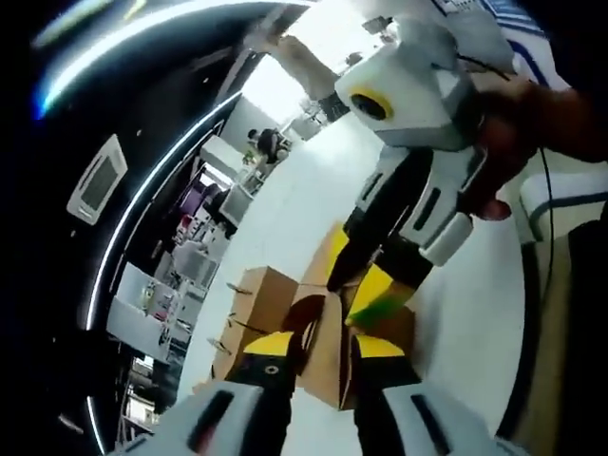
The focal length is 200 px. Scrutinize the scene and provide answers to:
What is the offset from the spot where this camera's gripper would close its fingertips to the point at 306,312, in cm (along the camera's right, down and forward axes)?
(-0.8, 0.7, 3.9)

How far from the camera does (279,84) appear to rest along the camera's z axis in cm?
353.5

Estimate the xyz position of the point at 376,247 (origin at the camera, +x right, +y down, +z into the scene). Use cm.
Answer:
(4.5, 0.3, 15.2)

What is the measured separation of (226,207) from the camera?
1.99 m

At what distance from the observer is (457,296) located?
0.16m

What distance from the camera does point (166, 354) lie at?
9.159 ft

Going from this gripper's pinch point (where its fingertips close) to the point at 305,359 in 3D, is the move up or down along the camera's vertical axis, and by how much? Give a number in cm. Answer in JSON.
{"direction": "down", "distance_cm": 4.2}

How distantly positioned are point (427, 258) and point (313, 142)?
0.95 metres

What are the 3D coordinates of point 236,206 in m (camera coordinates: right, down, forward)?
(-0.934, -0.421, 2.093)

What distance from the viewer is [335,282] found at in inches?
6.34

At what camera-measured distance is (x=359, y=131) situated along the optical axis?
1.809 feet

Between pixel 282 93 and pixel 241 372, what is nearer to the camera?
pixel 241 372

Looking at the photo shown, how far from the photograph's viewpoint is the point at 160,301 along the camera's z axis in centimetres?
271.3

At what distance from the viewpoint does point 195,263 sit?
2.35 meters

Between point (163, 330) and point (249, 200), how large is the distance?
9.999 feet

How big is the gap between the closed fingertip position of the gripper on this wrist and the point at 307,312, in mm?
41

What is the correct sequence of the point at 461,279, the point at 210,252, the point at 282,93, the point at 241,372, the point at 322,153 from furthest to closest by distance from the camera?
the point at 282,93
the point at 210,252
the point at 322,153
the point at 461,279
the point at 241,372

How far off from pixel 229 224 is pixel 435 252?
7.726ft

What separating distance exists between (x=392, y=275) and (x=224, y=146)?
629.5 centimetres

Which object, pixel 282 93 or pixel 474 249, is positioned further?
pixel 282 93

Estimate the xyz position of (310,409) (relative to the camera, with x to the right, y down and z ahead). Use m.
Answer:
(-0.012, 0.214, 0.194)

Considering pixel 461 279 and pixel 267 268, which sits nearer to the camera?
pixel 461 279

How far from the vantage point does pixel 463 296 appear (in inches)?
5.97

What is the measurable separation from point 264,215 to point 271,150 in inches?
116.19

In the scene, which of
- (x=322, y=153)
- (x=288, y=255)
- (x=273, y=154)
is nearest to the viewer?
(x=288, y=255)

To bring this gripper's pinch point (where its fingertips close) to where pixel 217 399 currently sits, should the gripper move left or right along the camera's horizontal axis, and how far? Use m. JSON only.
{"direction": "left", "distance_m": 0.031}

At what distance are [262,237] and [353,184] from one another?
1.263 ft
